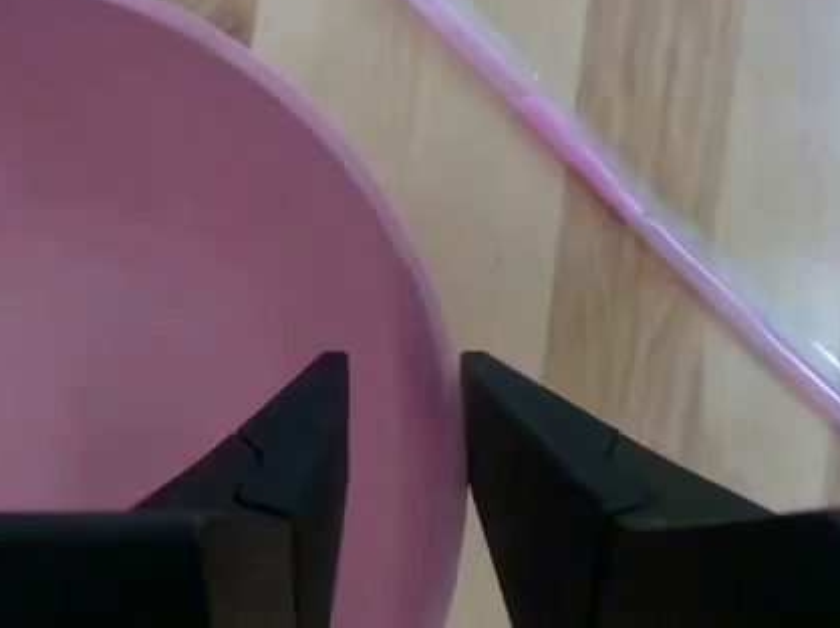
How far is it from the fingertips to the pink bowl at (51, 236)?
Close to 8.2 centimetres.
